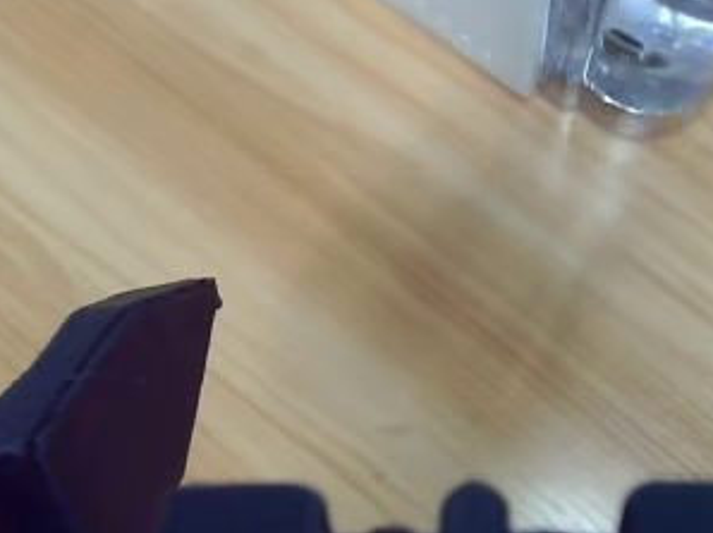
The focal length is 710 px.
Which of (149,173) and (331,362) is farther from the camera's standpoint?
(149,173)

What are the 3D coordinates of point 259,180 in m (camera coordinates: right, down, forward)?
(-0.042, -0.038, 0.332)

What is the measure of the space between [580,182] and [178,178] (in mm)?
180

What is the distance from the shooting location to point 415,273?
310 millimetres

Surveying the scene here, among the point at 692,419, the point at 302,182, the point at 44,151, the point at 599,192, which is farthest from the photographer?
the point at 44,151

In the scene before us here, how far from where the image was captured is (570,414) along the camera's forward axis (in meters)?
0.28

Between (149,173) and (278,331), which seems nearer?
(278,331)

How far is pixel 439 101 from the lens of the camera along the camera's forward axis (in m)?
0.32

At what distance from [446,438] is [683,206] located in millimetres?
143

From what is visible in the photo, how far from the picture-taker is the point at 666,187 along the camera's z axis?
0.972ft

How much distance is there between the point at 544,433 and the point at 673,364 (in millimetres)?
62

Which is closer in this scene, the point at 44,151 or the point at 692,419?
the point at 692,419

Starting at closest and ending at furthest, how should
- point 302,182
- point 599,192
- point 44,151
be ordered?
point 599,192 < point 302,182 < point 44,151

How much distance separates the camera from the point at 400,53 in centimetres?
33.2

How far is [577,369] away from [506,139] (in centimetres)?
10.7

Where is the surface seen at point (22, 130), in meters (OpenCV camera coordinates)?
(-0.150, -0.061, 0.359)

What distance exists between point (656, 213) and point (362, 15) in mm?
162

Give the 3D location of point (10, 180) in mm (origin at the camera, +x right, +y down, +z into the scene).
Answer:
(-154, -38, 354)

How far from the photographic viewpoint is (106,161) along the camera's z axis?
34.8 cm

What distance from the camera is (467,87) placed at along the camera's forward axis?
0.32m

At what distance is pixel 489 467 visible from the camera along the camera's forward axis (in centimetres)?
28.8

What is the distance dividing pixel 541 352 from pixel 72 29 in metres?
0.26

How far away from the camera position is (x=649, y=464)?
0.28 metres
